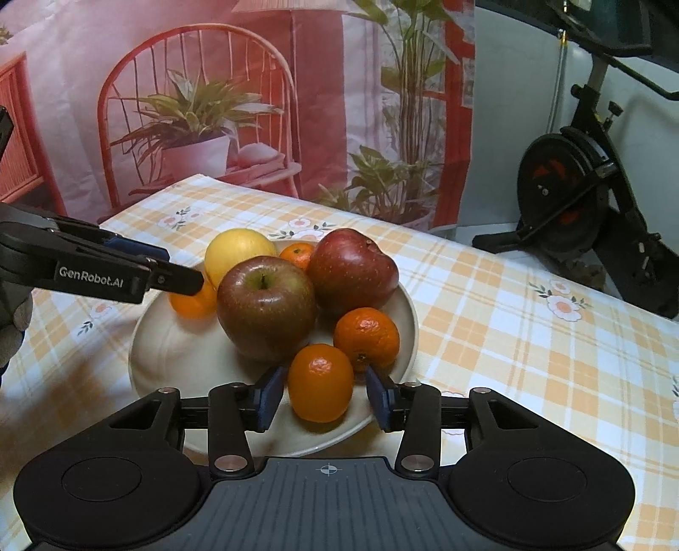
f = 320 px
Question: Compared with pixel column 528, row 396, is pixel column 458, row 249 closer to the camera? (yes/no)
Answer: No

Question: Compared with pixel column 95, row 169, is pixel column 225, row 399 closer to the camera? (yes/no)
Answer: Yes

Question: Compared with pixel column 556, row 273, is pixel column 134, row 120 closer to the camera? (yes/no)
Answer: Yes

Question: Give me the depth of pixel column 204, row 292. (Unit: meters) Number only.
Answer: 0.219

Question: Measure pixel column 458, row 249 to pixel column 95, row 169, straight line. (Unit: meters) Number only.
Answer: 0.662

